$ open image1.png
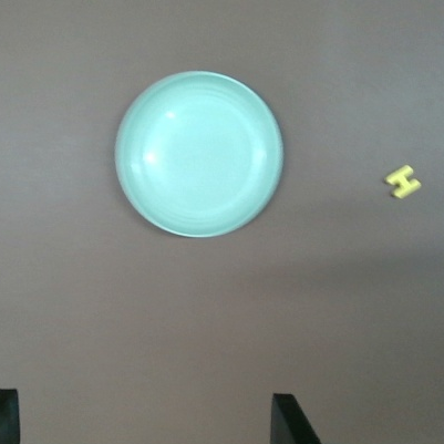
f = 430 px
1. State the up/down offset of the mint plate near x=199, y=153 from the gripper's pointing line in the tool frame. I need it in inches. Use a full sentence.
In the wrist camera image, the vertical offset of the mint plate near x=199, y=153 from the gripper's pointing line is 6.1 inches up.
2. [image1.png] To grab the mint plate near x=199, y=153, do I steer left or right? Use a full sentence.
For alignment with the mint plate near x=199, y=153, the direction of travel is right.
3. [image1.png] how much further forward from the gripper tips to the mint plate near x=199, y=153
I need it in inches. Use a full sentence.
Only counting the approach direction, the mint plate near x=199, y=153 is forward of the fingertip plane by 15.7 inches.
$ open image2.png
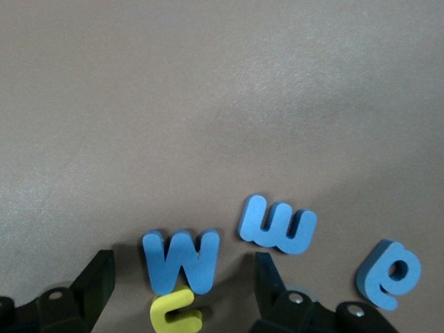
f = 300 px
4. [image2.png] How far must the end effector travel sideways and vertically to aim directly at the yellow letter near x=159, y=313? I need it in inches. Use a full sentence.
The horizontal and vertical correction to target the yellow letter near x=159, y=313 is 0.5 inches to the left and 0.6 inches down.
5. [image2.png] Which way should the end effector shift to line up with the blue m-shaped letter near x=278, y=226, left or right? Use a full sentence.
The side of the gripper that the blue m-shaped letter near x=278, y=226 is on is the right.
